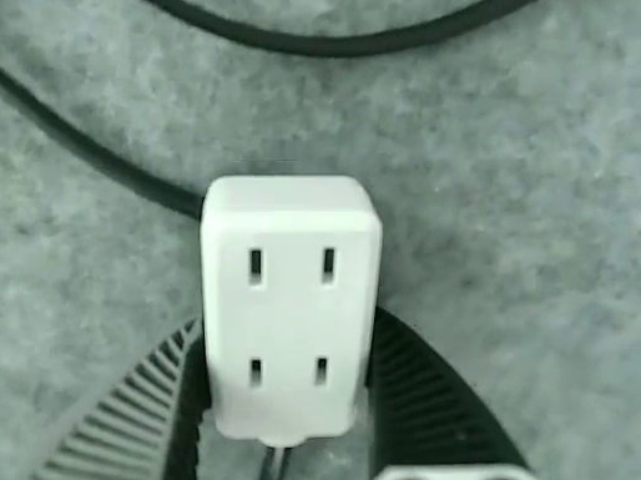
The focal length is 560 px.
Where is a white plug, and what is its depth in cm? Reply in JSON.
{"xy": [289, 244], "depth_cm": 9.3}
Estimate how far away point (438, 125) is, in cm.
11.8
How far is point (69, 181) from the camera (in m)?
0.110
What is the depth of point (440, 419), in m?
0.090
